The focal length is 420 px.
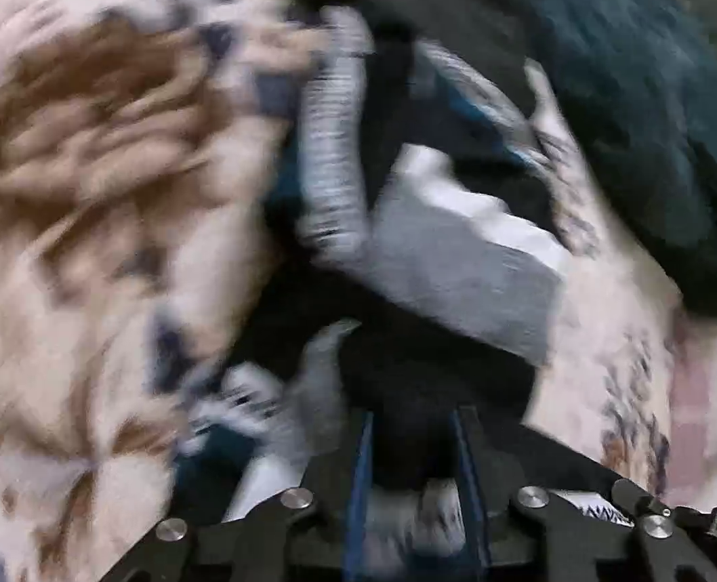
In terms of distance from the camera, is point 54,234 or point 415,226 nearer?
point 54,234

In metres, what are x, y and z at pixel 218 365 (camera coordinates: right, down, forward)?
(-0.059, 0.030, 0.166)

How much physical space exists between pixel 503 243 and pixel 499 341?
63mm

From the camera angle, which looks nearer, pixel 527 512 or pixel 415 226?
pixel 527 512

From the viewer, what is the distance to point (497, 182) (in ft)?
0.874

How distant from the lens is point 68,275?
128mm

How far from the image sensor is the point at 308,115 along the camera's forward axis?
186mm

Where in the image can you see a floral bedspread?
(66,134)

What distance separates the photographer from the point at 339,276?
187 millimetres

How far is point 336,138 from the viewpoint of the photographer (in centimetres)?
19.1

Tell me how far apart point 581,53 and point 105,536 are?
637 mm

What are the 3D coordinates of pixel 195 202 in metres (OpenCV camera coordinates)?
(-0.071, -0.038, 0.167)

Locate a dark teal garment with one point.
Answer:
[642,120]

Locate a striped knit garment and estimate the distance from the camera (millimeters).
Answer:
[453, 256], 224 millimeters

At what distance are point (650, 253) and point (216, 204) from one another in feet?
2.267

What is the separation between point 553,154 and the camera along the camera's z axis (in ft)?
1.305

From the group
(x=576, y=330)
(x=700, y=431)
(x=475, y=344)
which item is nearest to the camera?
(x=475, y=344)

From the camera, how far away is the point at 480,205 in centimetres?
24.8

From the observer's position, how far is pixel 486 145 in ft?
0.877

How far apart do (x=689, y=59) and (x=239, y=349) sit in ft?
2.595
